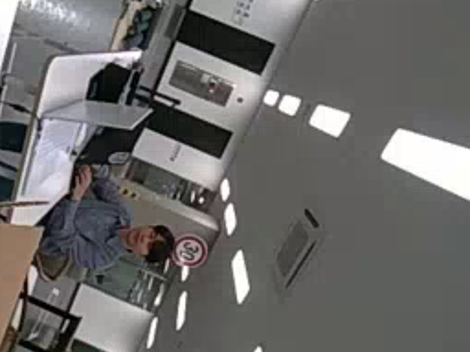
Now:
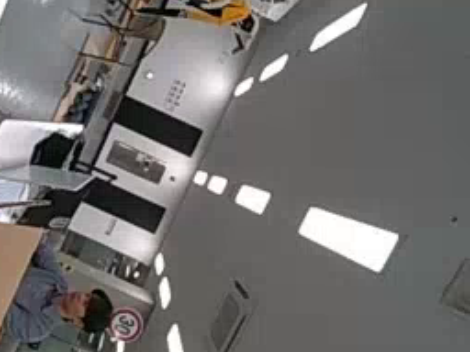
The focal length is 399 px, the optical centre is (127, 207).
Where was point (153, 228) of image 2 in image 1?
[218, 153]
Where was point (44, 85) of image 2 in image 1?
[101, 7]
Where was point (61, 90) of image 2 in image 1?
[119, 11]
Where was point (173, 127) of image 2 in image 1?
[241, 42]
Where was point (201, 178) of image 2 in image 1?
[271, 98]
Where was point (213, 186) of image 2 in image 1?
[285, 106]
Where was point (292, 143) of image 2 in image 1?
[381, 54]
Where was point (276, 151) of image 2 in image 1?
[360, 64]
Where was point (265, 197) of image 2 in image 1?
[343, 117]
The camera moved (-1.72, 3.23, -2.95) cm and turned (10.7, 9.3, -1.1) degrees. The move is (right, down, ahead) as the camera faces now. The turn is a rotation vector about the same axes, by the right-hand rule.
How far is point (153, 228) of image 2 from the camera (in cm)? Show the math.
In image 1: (218, 153)
Lens distortion: small
With the camera's turn undone = (218, 153) rotated by (-10.7, -9.3, 1.1) degrees = (151, 229)
Disparity in x = 151 - 153 = -2 px, too small to triangulate
Depth by eye ≈ 993.1 cm
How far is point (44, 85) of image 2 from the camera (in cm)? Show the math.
In image 1: (101, 7)
Lens distortion: small
With the camera's turn undone = (101, 7) rotated by (-10.7, -9.3, 1.1) degrees = (42, 89)
Disparity in y = 89 - 85 = 4 px, too small to triangulate
Depth by eye ≈ 383.8 cm
